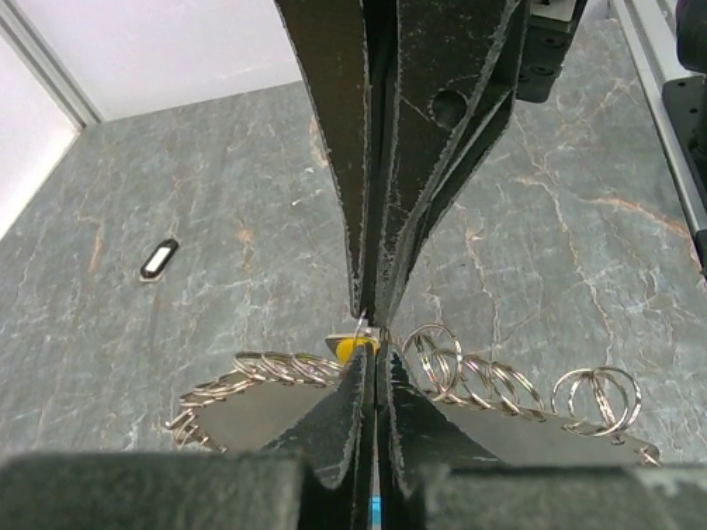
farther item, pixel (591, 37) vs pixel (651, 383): pixel (591, 37)
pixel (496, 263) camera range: 40.9 centimetres
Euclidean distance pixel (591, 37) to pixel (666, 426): 43.9 centimetres
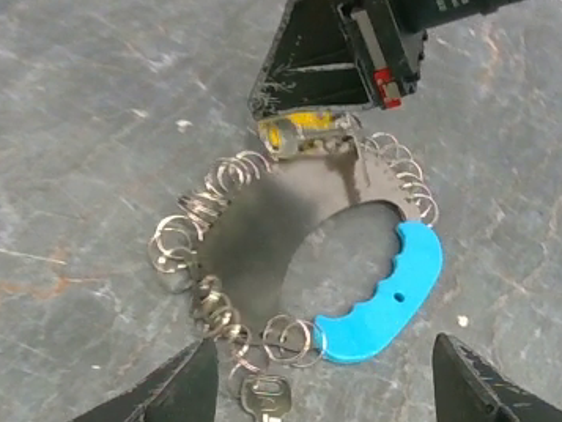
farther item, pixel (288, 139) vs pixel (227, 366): pixel (288, 139)
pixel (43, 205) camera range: 32.0 centimetres
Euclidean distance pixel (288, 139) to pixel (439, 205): 11.1 centimetres
